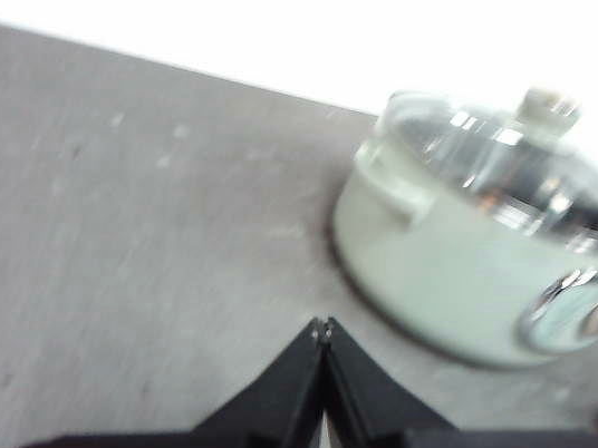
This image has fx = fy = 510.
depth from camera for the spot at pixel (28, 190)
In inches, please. 16.1
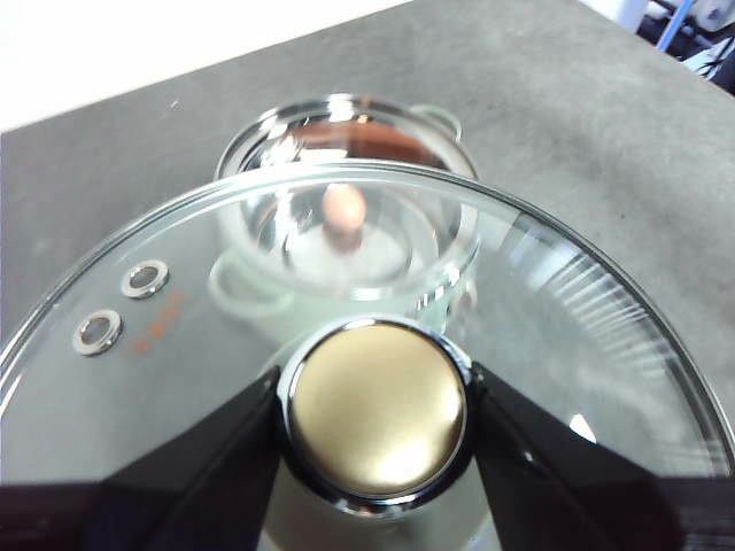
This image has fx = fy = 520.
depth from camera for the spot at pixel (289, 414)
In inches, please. 4.1
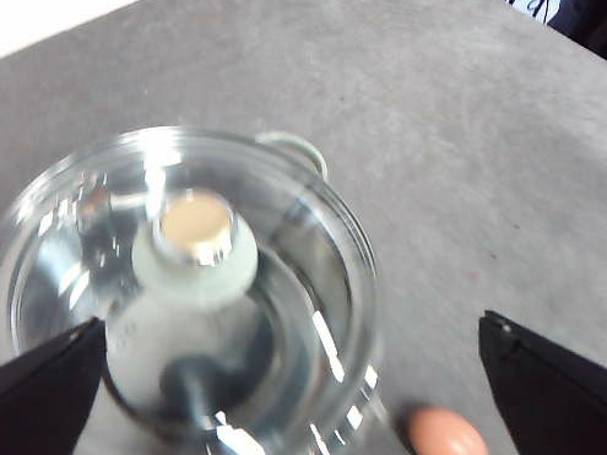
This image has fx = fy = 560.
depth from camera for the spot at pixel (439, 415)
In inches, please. 16.8
